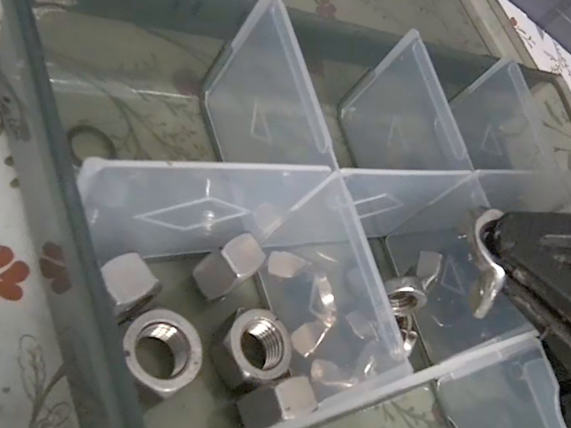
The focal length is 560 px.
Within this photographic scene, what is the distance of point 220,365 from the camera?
0.180 metres

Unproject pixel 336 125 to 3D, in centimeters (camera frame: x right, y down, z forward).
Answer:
(2.6, -3.8, 27.3)

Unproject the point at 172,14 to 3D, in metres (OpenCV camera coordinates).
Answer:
(-0.034, -0.058, 0.194)

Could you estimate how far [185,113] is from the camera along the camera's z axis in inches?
8.97

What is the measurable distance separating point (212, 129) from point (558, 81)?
0.222m

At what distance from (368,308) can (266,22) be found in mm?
95

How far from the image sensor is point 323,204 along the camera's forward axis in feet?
0.575

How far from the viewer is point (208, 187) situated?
15.6 cm

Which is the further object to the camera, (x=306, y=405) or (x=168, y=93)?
(x=168, y=93)

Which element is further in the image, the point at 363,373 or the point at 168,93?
the point at 168,93

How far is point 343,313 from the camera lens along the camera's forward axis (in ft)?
0.558

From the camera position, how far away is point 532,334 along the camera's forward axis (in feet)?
0.617

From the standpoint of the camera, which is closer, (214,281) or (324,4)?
(214,281)

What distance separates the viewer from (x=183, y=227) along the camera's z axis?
17.3cm

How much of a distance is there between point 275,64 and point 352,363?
0.308 ft

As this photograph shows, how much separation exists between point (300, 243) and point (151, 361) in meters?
0.058

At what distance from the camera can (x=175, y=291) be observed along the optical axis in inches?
7.32
